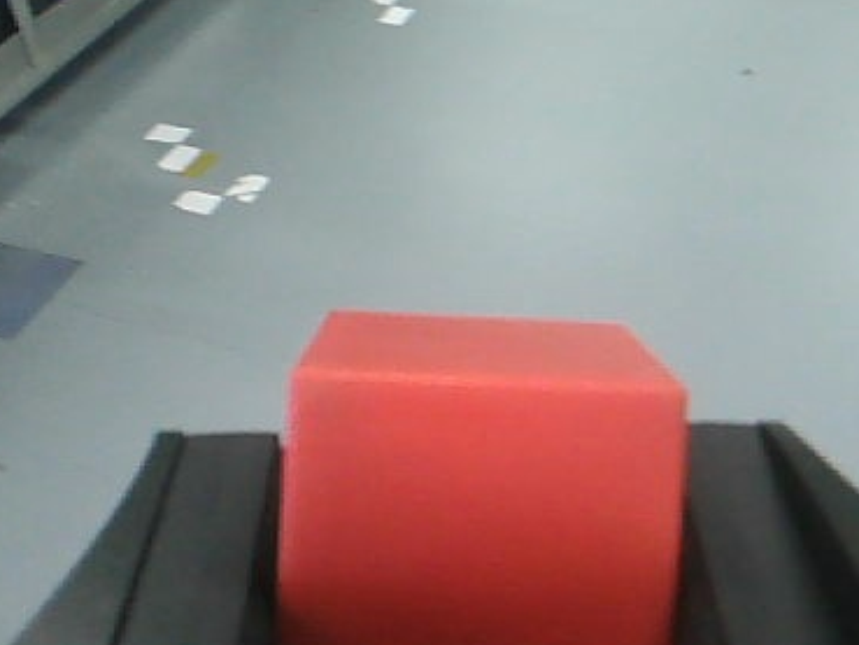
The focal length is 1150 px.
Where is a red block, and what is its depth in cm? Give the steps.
Location: (485, 466)
Endpoints: (283, 533), (678, 549)
Apparent span = √((678 - 283)² + (549 - 533)²) = 395 px
Real span ≈ 3.4 cm
Distance = focal length × real span / apparent span = 1150 × 3.4 / 395 = 9.9 cm
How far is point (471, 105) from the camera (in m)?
1.988
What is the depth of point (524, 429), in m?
0.097
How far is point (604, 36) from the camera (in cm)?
213.2
